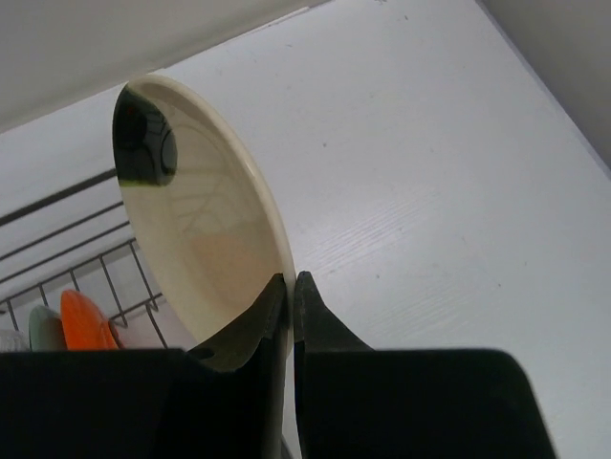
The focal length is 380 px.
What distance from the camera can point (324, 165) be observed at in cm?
40.8

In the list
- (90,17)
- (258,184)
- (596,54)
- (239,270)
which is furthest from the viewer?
(596,54)

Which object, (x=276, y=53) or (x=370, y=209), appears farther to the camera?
(x=276, y=53)

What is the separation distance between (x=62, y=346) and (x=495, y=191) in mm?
414

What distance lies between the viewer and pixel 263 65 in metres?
0.442

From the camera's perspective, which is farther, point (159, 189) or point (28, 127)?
point (28, 127)

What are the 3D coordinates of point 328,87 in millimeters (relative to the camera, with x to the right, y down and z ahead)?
(26, -163, 435)

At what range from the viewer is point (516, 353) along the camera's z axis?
1.184ft

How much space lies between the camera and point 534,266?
383 mm

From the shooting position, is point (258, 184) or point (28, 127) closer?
point (258, 184)

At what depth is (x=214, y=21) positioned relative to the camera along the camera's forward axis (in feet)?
1.416

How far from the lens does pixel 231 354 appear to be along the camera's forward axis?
7.3 cm

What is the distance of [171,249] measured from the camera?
205mm

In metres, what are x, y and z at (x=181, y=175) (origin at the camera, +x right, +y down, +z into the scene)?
(-0.060, -0.026, 0.181)

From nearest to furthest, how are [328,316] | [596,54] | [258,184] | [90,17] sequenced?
[328,316]
[258,184]
[90,17]
[596,54]

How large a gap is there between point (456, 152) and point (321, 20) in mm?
229

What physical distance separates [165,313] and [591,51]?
539mm

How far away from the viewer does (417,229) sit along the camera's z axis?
39.2 centimetres

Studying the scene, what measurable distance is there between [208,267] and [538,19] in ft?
1.654

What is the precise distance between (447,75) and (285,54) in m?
0.193

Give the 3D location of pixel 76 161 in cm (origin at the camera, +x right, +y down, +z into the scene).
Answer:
(-24.9, -7.4, 40.8)

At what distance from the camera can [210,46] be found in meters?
0.453

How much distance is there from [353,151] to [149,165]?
0.264 metres
